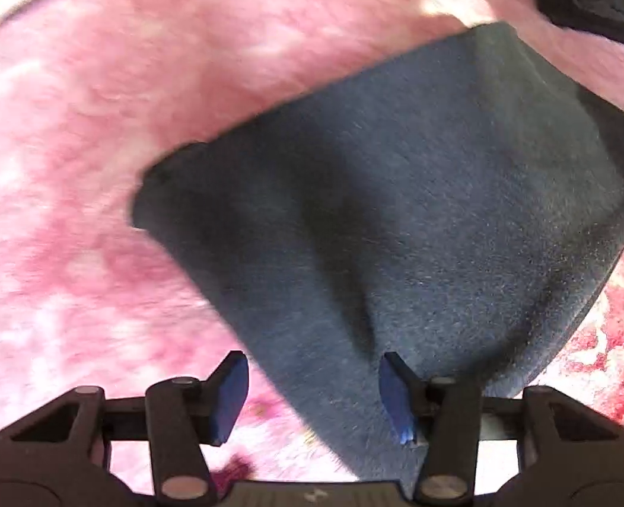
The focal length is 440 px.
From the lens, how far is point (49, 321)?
0.768ft

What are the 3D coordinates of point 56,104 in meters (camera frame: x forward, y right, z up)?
(0.342, -0.236, 0.138)

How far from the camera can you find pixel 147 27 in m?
0.393

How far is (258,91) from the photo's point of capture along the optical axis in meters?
0.327

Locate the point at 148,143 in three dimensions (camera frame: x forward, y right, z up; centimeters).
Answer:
(30.4, -12.1, 8.1)

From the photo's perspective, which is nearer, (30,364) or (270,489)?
(270,489)

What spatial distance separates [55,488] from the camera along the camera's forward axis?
53 millimetres

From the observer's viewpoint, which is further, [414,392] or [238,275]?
[238,275]

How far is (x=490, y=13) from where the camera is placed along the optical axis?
0.383 m

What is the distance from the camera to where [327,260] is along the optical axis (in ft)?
0.706

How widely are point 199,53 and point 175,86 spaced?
49 mm

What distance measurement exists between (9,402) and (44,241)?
0.370ft

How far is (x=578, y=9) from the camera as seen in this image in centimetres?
39.6

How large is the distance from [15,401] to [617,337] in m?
0.364

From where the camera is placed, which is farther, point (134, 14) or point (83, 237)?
point (134, 14)

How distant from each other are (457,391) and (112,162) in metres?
0.288

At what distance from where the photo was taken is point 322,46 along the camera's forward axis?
353 millimetres

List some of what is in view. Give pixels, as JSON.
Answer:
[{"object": "folded dark garment", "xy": [413, 207]}]
